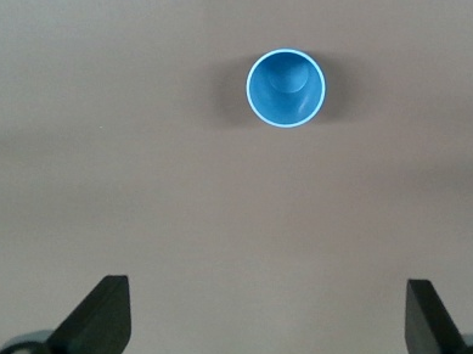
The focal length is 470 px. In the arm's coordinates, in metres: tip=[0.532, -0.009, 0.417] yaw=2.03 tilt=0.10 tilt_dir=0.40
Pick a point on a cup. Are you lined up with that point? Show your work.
Cup: at (287, 86)
Where the gripper would land: (292, 95)
Gap right in the picture ≈ -0.007 m
Gap up in the picture ≈ 0.009 m
Picture right, in the arm's axes = (cos(yaw), sin(yaw)) = (cos(2.03), sin(2.03)) = (-0.443, 0.896)
Picture up, in the arm's axes = (-sin(yaw), cos(yaw)) = (-0.896, -0.443)
Move = gap right × picture right + gap up × picture up = -0.007 × (-0.443, 0.896) + 0.009 × (-0.896, -0.443) = (-0.005, -0.010) m
Target = tip + move = (0.532, -0.009) + (-0.005, -0.010) = (0.527, -0.019) m
Distance to move = √((-0.005)² + (-0.010)²) = 0.011 m
Lined up (within 0.02 m)? 0.011 < 0.02, so yes
